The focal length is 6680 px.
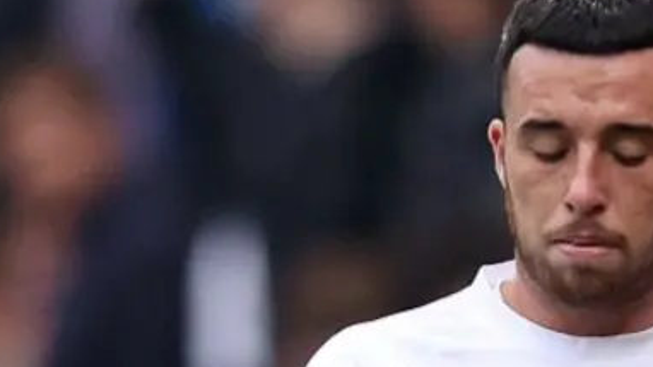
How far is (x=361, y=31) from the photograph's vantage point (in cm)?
1903

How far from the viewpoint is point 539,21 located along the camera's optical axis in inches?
398

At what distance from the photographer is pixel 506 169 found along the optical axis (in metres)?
10.1

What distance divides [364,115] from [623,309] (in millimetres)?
8431

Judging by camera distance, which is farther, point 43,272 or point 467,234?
point 43,272

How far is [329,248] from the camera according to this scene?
712 inches

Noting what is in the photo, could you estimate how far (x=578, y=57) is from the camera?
9.97m

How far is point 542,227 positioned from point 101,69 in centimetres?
1056

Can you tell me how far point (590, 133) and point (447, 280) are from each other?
269 inches

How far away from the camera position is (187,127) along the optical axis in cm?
1952

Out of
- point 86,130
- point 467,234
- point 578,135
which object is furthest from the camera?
point 86,130

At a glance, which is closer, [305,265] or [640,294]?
[640,294]

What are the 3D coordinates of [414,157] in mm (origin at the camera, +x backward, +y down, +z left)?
(-18047, -69, -238)

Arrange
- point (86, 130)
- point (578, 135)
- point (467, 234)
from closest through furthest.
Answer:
1. point (578, 135)
2. point (467, 234)
3. point (86, 130)

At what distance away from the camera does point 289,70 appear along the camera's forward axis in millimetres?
19017

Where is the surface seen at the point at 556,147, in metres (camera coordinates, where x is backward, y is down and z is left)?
(-9.92, -0.05, -0.34)

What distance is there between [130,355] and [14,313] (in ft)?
6.05

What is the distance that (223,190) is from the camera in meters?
19.0

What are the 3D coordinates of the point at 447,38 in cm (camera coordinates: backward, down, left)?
(-1889, -41, -34)

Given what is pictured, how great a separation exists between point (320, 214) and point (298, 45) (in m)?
0.90

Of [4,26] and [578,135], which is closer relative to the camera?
[578,135]

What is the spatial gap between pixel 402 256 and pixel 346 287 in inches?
11.4

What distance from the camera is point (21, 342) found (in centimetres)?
1953
